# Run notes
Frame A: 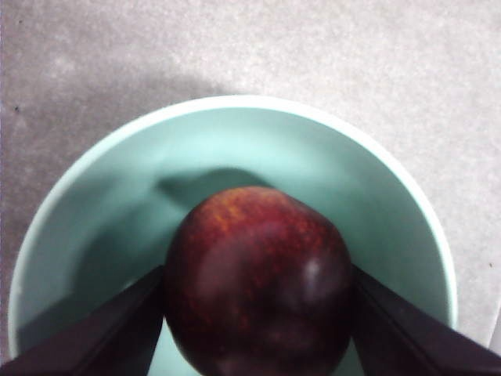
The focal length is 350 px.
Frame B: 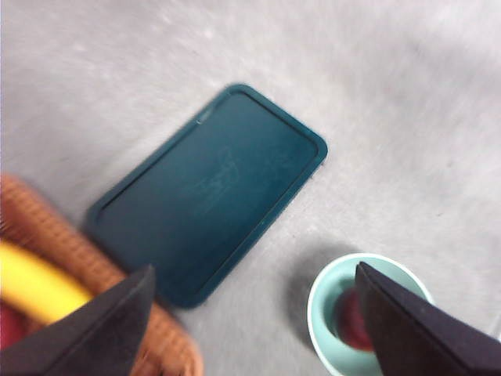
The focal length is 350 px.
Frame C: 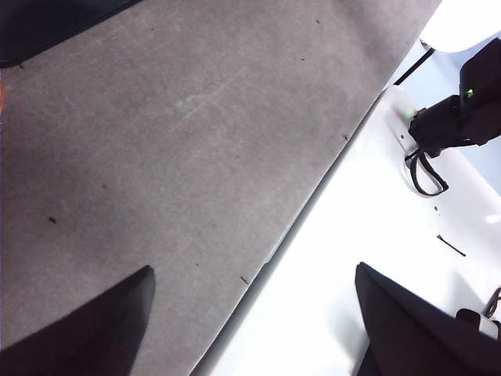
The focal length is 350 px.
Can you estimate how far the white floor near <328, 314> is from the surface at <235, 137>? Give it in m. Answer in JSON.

{"value_m": 0.195}

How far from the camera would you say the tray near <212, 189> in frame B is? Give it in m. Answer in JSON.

{"value_m": 0.417}

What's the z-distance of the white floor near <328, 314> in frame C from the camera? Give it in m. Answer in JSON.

{"value_m": 0.346}

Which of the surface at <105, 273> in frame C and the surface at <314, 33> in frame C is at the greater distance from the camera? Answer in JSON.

{"value": "surface at <314, 33> in frame C"}

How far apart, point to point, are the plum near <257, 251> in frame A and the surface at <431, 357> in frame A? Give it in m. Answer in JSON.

{"value_m": 0.044}

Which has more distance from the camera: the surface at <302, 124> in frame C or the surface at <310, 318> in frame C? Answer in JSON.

{"value": "surface at <302, 124> in frame C"}

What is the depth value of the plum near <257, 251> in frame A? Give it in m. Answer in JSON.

{"value_m": 0.093}

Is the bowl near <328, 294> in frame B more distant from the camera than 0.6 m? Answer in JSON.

{"value": false}

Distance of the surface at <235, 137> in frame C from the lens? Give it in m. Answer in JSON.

{"value_m": 0.349}

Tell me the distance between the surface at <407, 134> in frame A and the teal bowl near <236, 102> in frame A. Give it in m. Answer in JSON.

{"value_m": 0.097}

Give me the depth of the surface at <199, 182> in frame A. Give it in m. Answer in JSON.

{"value_m": 0.138}

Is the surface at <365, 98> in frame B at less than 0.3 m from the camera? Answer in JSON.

{"value": false}

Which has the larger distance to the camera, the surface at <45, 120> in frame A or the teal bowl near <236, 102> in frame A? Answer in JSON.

{"value": "surface at <45, 120> in frame A"}

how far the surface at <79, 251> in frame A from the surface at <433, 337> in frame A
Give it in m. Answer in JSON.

{"value_m": 0.101}

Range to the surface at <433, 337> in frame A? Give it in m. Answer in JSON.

{"value_m": 0.076}

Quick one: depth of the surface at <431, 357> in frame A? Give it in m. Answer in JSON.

{"value_m": 0.070}

